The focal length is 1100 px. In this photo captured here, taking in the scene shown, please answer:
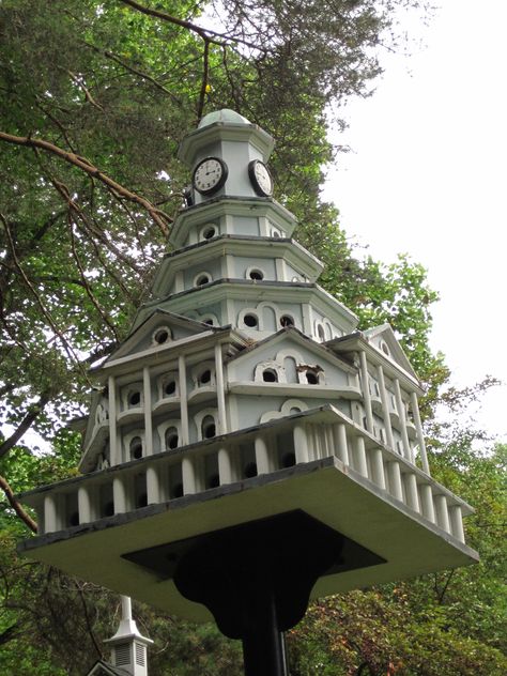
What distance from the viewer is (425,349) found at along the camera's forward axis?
1858 cm

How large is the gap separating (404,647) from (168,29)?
9.54 metres

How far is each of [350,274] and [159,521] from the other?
11314 mm

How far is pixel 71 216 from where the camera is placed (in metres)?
11.3

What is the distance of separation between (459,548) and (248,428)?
162 centimetres

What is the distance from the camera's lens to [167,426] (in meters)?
6.53

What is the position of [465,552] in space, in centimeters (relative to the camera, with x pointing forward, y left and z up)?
(655, -127, -128)

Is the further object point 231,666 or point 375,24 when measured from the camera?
point 231,666

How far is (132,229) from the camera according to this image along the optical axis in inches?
516

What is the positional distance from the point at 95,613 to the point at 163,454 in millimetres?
6489

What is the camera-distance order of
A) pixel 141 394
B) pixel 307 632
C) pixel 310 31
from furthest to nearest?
pixel 307 632, pixel 310 31, pixel 141 394

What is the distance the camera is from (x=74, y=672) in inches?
461

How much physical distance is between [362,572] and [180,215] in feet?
8.98

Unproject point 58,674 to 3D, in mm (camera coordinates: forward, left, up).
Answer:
(16172, 2882, -4967)

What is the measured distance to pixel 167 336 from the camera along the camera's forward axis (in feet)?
22.0

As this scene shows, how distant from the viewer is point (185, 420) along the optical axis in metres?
6.29

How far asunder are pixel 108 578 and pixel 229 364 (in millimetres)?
1469

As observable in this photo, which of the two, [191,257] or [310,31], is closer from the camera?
[191,257]

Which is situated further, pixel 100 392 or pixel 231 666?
pixel 231 666

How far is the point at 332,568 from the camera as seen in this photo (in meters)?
6.82

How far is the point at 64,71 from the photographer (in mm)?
9773

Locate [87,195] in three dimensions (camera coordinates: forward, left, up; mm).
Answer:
(14109, 2143, 1839)

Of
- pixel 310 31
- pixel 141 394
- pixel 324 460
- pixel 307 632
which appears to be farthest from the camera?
pixel 307 632
